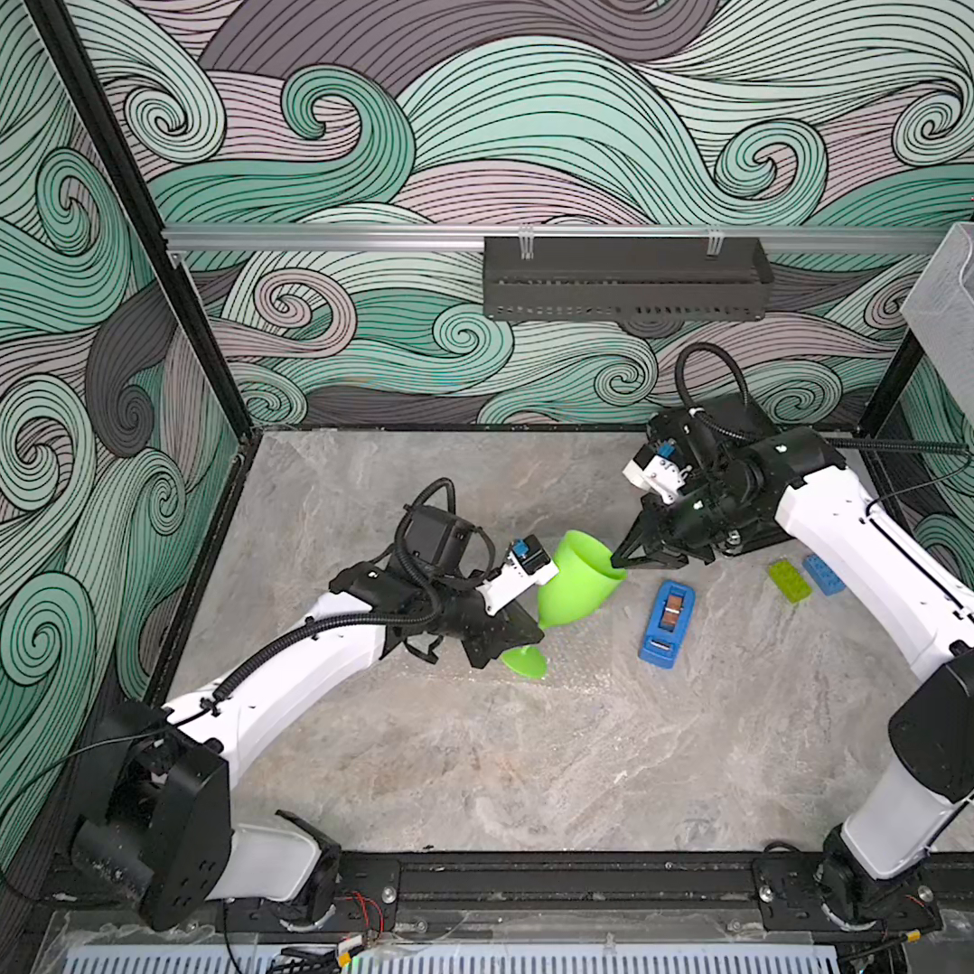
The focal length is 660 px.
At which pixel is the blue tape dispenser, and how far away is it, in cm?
(669, 619), 93.6 cm
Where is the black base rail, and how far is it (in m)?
(343, 884), 0.750 m
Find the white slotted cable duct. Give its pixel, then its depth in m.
(599, 966), 0.711 m
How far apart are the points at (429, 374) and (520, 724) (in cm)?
63.5
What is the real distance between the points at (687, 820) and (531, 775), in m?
0.198
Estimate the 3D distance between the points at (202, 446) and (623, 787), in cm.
88.1
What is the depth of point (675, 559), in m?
0.715
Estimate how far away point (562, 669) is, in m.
0.932
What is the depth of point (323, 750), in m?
0.861
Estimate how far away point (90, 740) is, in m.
0.849
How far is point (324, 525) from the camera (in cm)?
109.7
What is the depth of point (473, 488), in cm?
114.9
